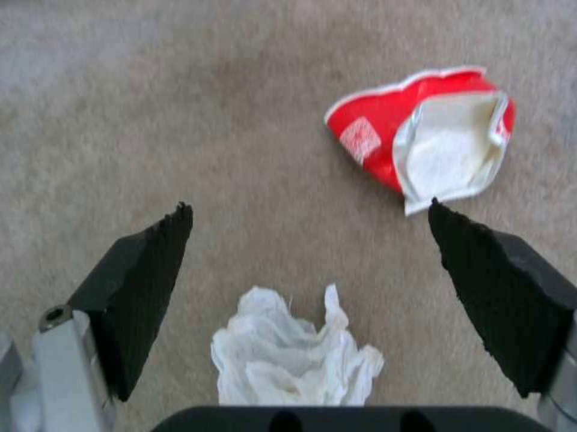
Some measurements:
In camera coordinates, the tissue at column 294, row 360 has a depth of 19.2cm.
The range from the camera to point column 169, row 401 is 20.9cm.
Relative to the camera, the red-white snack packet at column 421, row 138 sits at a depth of 23.4cm.
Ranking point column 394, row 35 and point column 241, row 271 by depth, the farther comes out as point column 394, row 35.
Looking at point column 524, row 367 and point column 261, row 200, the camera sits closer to point column 524, row 367.
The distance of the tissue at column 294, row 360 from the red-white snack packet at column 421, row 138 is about 16.2cm.
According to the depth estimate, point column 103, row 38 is 35.0cm from the camera.
